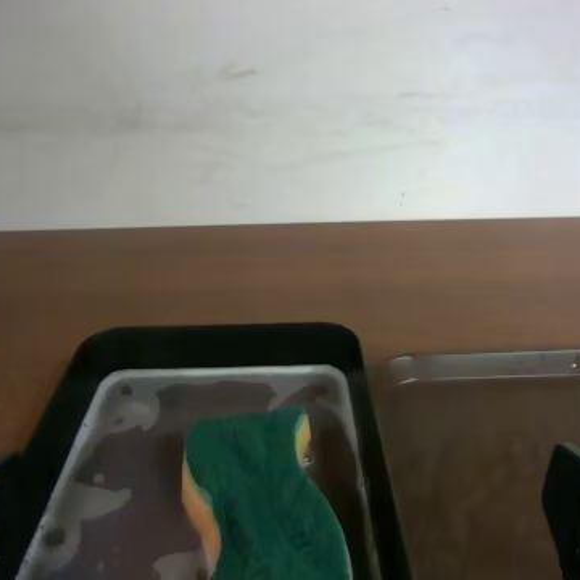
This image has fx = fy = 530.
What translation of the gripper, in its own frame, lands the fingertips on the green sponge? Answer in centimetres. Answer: The displacement from the fingertips to the green sponge in the end-effector frame is 1.4cm to the left, 12.9cm down and 10.3cm forward.
